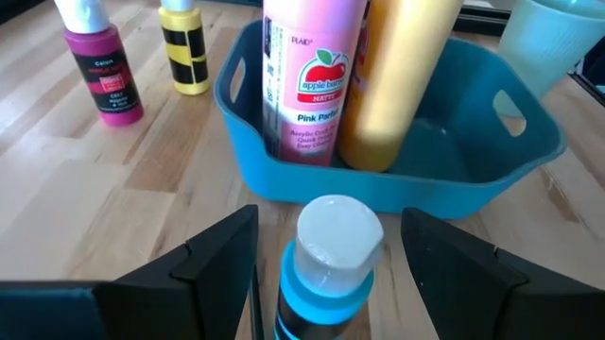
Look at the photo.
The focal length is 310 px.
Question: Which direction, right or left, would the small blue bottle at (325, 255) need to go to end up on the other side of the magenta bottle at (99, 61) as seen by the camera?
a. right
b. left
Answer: b. left

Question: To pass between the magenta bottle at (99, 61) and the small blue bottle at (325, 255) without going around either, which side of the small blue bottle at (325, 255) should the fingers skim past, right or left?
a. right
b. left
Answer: b. left

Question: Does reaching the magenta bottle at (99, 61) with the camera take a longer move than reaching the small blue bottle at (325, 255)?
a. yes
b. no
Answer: a. yes

